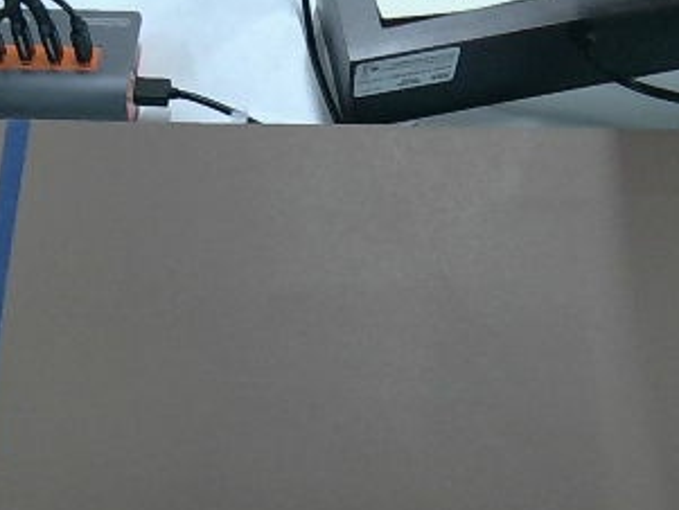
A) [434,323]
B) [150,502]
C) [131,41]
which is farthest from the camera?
[131,41]

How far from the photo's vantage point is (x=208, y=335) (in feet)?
1.321

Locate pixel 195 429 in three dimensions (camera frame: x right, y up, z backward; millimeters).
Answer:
(-55, -66, -390)

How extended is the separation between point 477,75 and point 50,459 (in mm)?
278

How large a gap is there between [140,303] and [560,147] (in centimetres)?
18.0

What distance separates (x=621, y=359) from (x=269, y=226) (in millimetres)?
145

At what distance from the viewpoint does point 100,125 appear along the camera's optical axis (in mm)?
434

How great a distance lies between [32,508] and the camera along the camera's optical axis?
1.239 ft

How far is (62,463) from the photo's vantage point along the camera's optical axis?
384mm

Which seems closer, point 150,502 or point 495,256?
point 150,502

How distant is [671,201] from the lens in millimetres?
425

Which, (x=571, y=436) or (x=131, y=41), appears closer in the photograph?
(x=571, y=436)

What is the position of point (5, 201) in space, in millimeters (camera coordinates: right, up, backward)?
(-137, 22, -421)

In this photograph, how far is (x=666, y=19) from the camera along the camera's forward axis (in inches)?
20.15

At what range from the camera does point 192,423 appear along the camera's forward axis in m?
0.390

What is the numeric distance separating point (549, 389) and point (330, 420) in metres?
0.083

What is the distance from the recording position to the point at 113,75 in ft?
1.721

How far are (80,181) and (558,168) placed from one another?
0.638 ft

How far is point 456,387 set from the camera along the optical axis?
15.63 inches

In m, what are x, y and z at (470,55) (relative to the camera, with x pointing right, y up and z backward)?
(0.062, 0.094, -0.504)

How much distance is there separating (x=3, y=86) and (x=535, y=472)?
32.1cm

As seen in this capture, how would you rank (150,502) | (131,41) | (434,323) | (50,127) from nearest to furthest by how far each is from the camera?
(150,502) → (434,323) → (50,127) → (131,41)

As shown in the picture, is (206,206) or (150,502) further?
(206,206)
